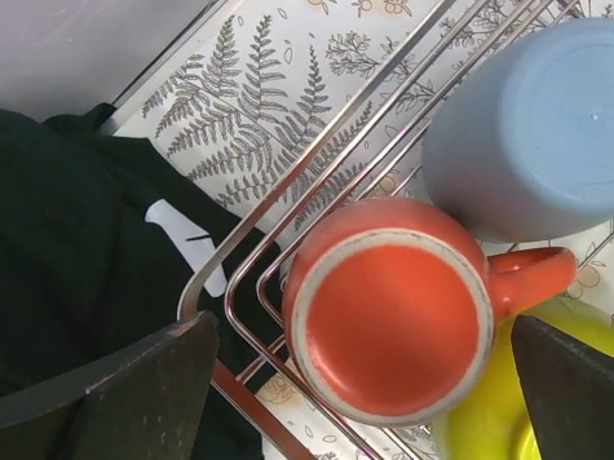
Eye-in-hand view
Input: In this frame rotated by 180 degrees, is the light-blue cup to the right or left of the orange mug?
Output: left
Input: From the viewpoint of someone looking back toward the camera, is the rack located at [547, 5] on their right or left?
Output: left
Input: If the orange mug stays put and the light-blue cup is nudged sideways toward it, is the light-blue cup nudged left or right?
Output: left
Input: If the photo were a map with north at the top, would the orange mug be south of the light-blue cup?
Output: yes
